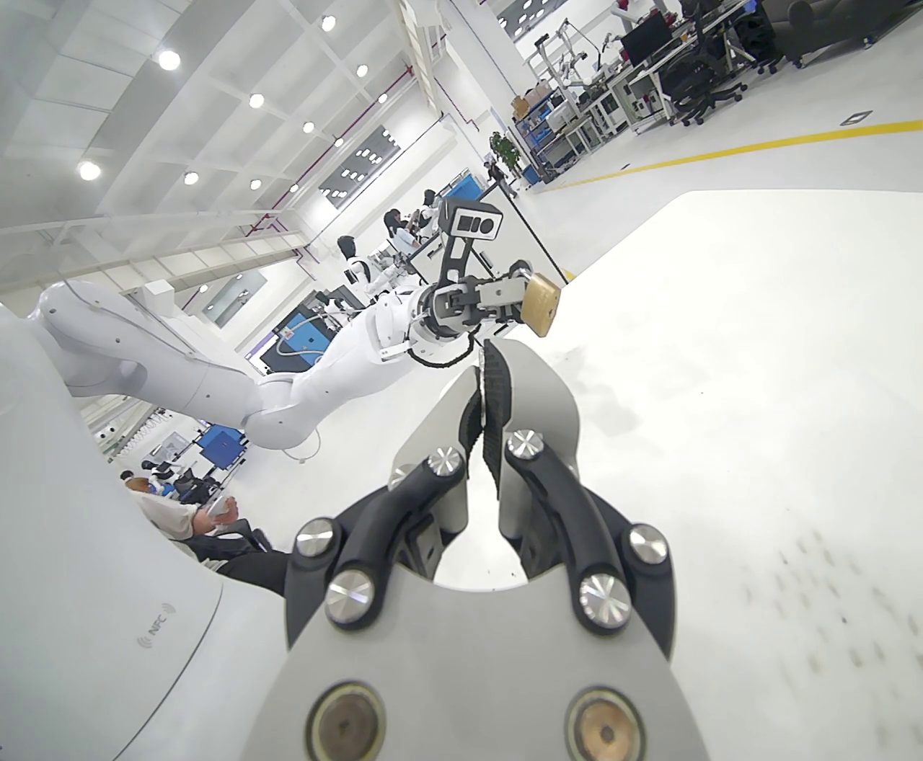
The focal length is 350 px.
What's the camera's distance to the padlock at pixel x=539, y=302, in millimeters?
Close to 312 mm.

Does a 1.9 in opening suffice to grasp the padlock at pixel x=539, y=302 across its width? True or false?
True.

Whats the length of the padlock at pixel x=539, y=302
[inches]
2.0 in end to end.

